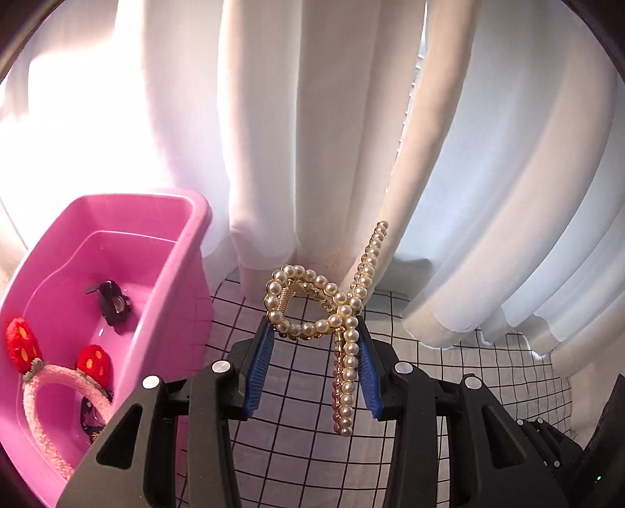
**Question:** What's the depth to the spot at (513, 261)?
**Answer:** Maybe 18.6 centimetres.

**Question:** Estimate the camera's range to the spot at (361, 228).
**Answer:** 28.0 centimetres or so.

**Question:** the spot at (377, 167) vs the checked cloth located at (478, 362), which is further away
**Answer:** The checked cloth located at (478, 362), by depth.

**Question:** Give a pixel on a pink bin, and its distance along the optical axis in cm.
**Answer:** (129, 250), 27.3 centimetres

